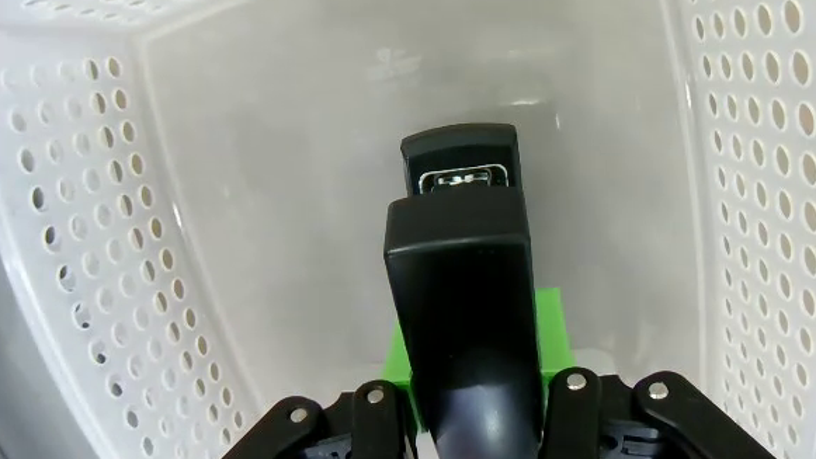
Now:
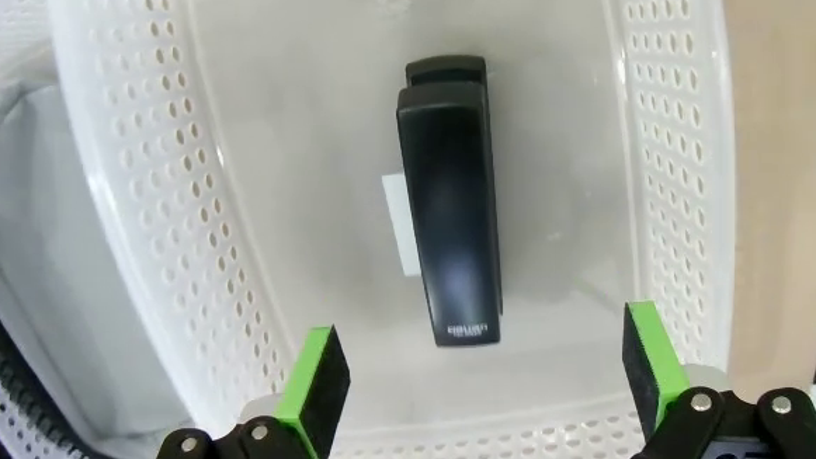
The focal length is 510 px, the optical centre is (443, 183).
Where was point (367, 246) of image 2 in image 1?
[376, 361]
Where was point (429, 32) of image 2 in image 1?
[446, 99]
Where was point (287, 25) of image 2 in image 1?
[262, 93]
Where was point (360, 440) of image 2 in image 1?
out of view
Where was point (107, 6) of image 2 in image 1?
[32, 78]
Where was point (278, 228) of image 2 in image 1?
[267, 339]
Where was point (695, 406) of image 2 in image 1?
on the gripper
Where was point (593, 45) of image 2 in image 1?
[655, 108]
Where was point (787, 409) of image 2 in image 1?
on the gripper
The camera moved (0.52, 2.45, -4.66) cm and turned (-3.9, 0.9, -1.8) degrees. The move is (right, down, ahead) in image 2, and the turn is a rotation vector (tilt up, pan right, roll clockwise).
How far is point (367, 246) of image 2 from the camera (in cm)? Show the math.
Same point in image 1: (376, 361)
Lens distortion: too large to triangulate
Depth ≈ 23.4 cm
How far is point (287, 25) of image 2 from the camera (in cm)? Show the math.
Same point in image 1: (262, 93)
Lens distortion: too large to triangulate
Depth ≈ 20.4 cm
